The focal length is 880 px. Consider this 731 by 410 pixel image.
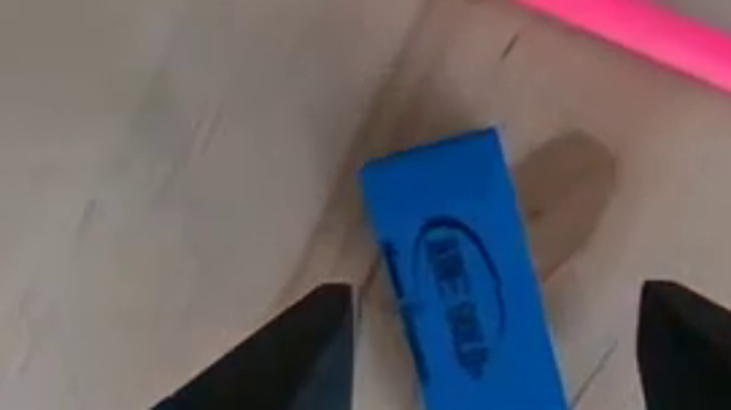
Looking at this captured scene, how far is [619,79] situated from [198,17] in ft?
0.199

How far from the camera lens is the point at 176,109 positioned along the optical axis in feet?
0.412

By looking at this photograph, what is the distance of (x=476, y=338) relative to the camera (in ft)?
0.380

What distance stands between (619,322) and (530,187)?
2.5 centimetres

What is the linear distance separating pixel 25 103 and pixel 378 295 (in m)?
0.057

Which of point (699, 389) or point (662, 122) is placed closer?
point (699, 389)

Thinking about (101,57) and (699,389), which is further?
(101,57)

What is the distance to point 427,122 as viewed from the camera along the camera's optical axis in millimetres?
125

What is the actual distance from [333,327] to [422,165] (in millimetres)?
32

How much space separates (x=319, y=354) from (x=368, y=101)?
0.050m

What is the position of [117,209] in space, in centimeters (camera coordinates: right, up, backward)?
(-3.5, 0.0, -12.8)

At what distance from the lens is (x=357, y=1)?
123mm

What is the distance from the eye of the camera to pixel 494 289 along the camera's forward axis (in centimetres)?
11.5

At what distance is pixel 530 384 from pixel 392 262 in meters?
0.024

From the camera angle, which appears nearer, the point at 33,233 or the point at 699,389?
the point at 699,389

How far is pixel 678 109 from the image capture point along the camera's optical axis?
12.5 cm

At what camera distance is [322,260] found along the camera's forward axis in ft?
0.425

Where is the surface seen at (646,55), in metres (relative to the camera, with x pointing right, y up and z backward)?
(0.041, 0.022, -0.123)

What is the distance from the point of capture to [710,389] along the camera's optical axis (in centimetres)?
8.3

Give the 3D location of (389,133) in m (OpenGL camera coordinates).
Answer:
(0.004, 0.010, -0.126)

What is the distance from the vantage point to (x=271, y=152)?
12.7 cm
